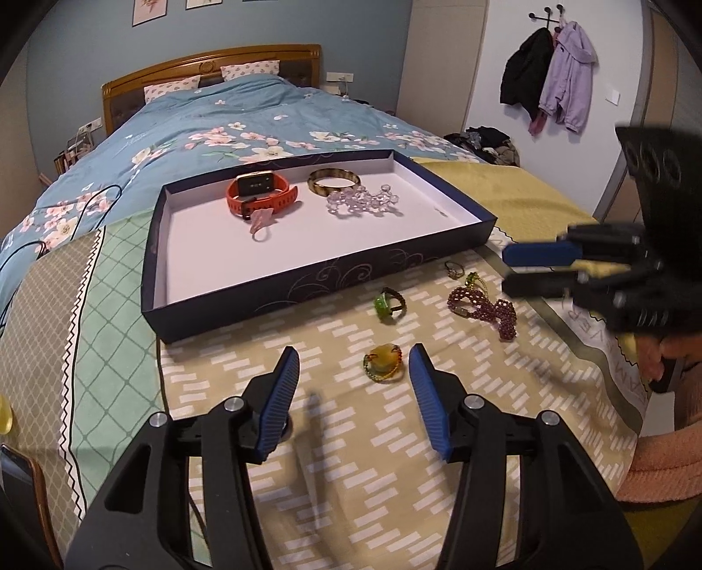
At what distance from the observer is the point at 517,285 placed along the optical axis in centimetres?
13.3

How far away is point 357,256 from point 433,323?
0.224 ft

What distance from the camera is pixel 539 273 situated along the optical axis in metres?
0.126

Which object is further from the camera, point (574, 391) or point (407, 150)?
point (407, 150)

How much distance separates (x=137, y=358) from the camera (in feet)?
0.414

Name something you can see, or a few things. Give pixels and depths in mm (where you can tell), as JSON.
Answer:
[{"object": "amber ring", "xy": [383, 362]}, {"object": "tray", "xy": [307, 281], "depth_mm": 165}]

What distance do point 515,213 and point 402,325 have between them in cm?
27.3

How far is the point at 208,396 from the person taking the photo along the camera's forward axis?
122 millimetres

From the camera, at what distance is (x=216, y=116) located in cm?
87.6

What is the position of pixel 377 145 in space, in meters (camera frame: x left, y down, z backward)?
(-0.070, -0.405, -0.723)

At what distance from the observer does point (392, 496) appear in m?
0.098

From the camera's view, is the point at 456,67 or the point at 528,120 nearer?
the point at 528,120

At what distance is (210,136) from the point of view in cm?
57.6

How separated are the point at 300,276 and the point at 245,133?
735mm

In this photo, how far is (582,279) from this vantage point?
104 mm

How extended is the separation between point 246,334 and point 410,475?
4.82 inches

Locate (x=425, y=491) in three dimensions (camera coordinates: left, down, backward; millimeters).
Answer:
(-35, 102, -99)

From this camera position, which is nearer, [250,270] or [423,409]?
[423,409]
